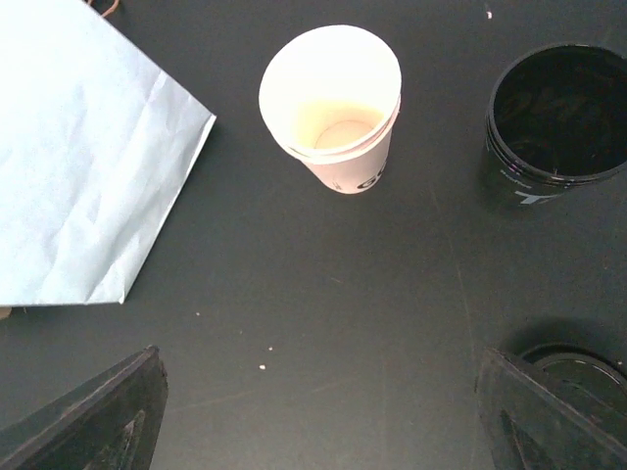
### How far does the camera sit from the spot at (401,110)?
A. 23 centimeters
B. 36 centimeters
B. 36 centimeters

### whats closer to the camera the spot at (561,363) or the spot at (511,142)
A. the spot at (511,142)
B. the spot at (561,363)
B. the spot at (561,363)

### Okay, the spot at (289,244) versus the spot at (365,150): which one's closer to the camera?
A. the spot at (365,150)
B. the spot at (289,244)
A. the spot at (365,150)

### Is the spot at (472,221) at less than 70 centimeters from the camera?
A. No
B. Yes
B. Yes

### Please determine how far apart the spot at (393,258) and the spot at (365,150) are.
A. 20 centimeters
B. 7 centimeters
C. 12 centimeters
C. 12 centimeters

